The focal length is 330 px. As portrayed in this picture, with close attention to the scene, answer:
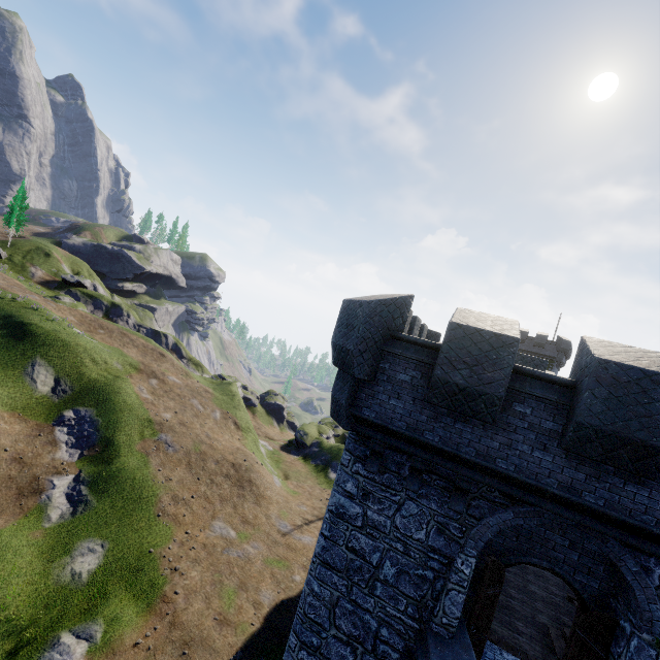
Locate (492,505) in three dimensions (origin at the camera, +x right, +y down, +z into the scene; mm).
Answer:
(3511, 3800, 7133)

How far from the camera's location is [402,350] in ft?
25.1

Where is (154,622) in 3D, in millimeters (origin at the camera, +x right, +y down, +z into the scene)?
(-8716, 14493, 16359)

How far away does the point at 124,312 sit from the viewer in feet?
177

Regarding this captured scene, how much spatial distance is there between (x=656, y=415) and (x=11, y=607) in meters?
26.3

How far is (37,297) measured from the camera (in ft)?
134

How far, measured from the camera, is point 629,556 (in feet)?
20.2

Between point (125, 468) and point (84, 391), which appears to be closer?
point (125, 468)

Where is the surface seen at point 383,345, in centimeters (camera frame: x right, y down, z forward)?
(126, 38, 782)

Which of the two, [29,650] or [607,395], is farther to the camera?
[29,650]

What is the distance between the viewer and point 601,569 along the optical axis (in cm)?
724

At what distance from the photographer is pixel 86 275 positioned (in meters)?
60.1

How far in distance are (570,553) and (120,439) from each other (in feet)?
101

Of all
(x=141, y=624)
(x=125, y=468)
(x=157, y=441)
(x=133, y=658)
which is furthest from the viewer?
(x=157, y=441)

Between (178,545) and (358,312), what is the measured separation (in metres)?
22.3

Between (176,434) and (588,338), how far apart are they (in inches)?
1278

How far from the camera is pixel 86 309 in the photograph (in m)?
47.4

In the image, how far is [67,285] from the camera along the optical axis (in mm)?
52188

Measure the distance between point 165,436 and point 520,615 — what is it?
28844 mm

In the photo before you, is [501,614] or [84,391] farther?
[84,391]

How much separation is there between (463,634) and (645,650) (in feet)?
10.4

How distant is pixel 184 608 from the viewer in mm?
17250

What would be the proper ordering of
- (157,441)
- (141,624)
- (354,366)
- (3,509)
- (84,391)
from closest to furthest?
(354,366)
(141,624)
(3,509)
(157,441)
(84,391)
